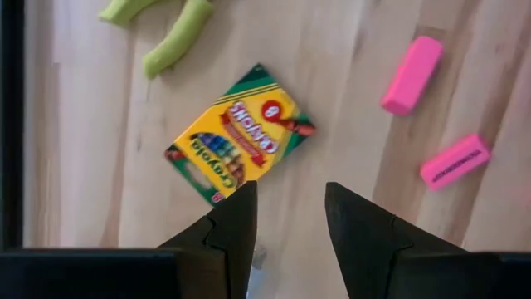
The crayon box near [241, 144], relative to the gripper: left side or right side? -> Left
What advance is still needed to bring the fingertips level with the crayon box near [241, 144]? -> 5 inches
